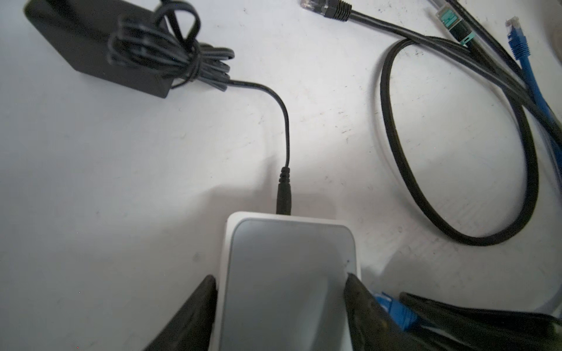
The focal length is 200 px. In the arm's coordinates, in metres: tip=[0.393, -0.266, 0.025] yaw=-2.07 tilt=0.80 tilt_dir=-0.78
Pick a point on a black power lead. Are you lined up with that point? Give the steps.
Black power lead: pixel (469, 55)
Where the gripper would land, going straight down: (278, 285)
Offset right in the image ≈ 0.216 m
Offset up in the image ≈ 0.192 m
Image right, in the arm's axes = (cos(yaw), sin(yaw)) = (cos(-2.07), sin(-2.07)) = (-0.479, -0.878)
Image up, in the arm's axes = (-sin(yaw), cos(yaw)) = (0.878, -0.479)
Move = offset right * image right + offset up * image up = 0.216 * (-0.479, -0.878) + 0.192 * (0.878, -0.479) = (0.065, -0.282) m
New position = tip + move = (0.393, -0.266) + (0.065, -0.282) = (0.458, -0.548) m
Length of the move = sqrt(0.065^2 + (-0.282)^2) = 0.289 m
Lined up (within 0.02 m)? 0.289 >= 0.02, so no
